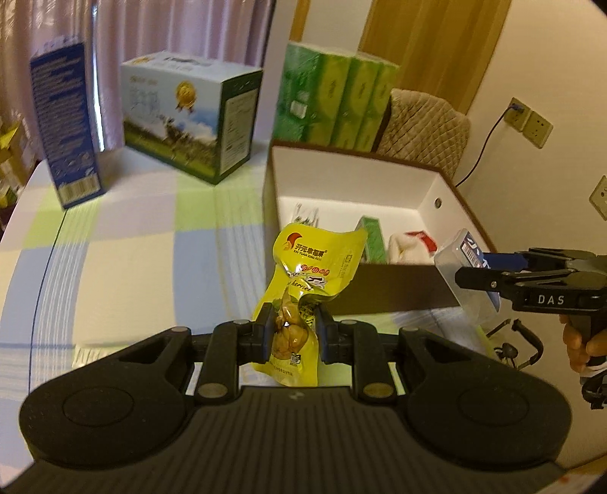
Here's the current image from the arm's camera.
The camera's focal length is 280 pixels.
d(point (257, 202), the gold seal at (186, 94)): 9.1 inches
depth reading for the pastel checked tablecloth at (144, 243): 15.3 inches
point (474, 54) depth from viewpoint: 24.1 inches
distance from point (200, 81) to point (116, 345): 15.6 inches
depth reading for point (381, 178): 20.1 inches
